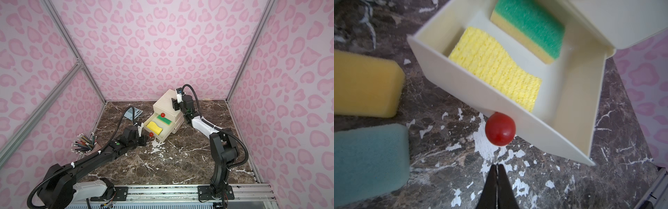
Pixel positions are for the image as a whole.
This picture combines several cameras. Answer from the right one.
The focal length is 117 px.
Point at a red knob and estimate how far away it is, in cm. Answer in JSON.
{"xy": [500, 130], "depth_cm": 10.5}
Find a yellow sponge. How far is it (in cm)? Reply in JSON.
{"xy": [496, 75], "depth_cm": 13.5}
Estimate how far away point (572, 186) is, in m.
0.26
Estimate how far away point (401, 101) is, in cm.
17.5
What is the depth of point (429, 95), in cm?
19.1
